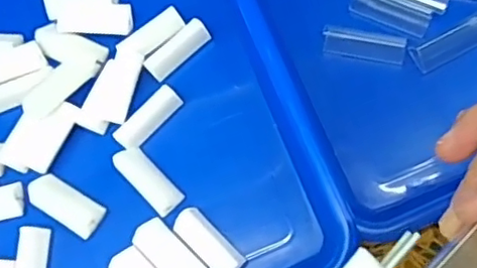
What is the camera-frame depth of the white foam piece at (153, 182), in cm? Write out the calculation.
Edges: (121, 150), (174, 209)
Real span across the line of sight ≈ 4.8 cm
Span in the image = √((174 - 121)² + (209 - 150)²) = 79 px
Focal length ≈ 610 px
Distance from the camera = focal length × real span / span in the image = 610 × 4.8 / 79 = 37.1 cm
